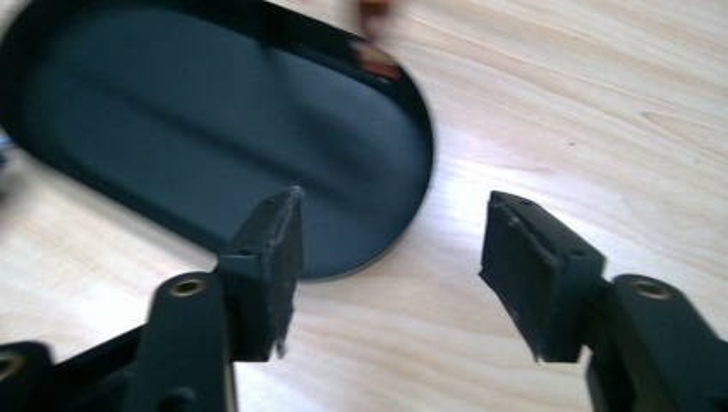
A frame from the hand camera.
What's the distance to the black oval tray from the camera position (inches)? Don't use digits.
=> Ten inches
